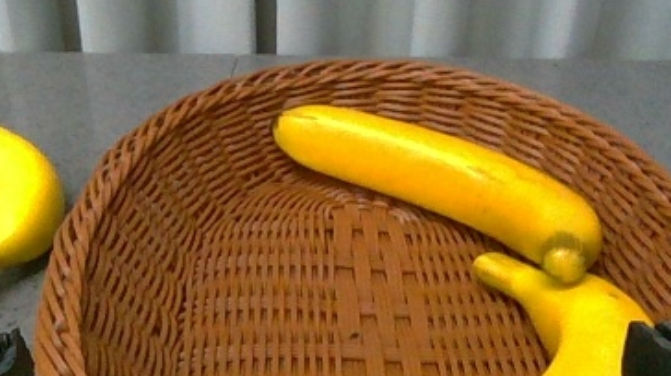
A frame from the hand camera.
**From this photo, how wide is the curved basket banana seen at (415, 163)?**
Roughly 40 mm

